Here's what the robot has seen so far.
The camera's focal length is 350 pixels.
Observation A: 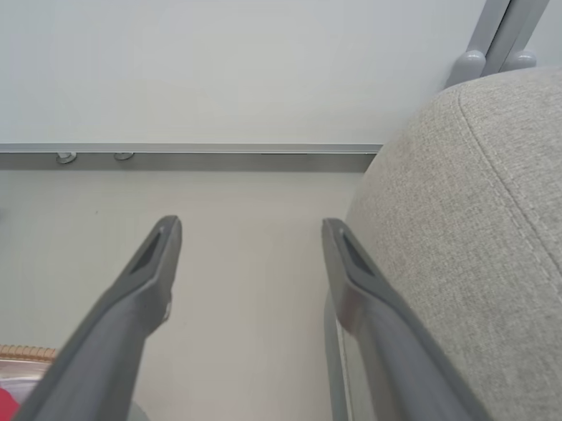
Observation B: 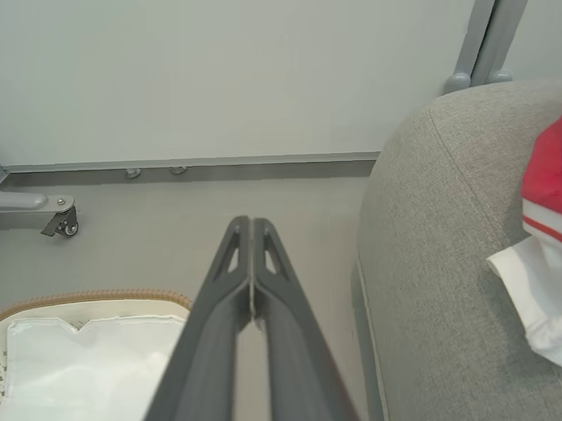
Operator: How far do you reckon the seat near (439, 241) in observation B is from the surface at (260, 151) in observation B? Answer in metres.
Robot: 0.486 m.
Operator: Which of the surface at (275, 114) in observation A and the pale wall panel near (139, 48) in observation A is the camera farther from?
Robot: The surface at (275, 114) in observation A.
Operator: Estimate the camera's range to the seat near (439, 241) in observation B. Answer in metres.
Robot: 0.283 m.
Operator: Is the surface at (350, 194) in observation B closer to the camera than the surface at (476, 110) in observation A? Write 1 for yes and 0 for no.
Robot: 0
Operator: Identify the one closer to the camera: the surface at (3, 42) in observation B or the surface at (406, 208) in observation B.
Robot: The surface at (406, 208) in observation B.
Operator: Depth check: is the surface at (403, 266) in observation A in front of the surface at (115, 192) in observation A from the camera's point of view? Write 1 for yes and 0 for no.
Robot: 1
